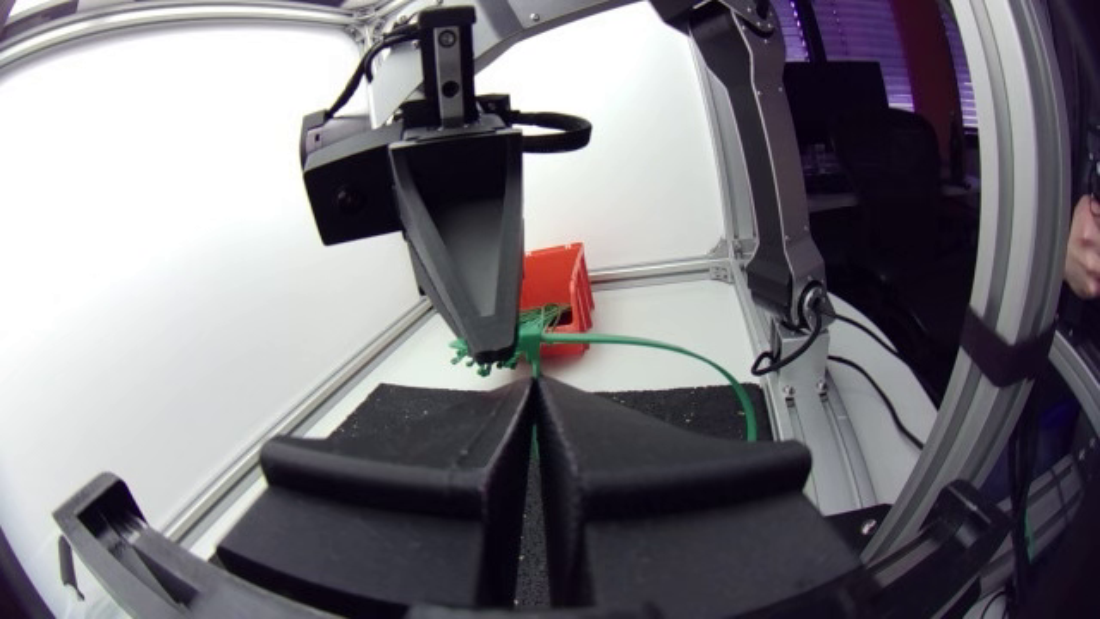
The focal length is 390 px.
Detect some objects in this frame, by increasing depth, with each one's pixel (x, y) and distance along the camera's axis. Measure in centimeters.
- black foam mat: [392, 416]; 52.7 cm
- red plastic bin: [557, 274]; 73.4 cm

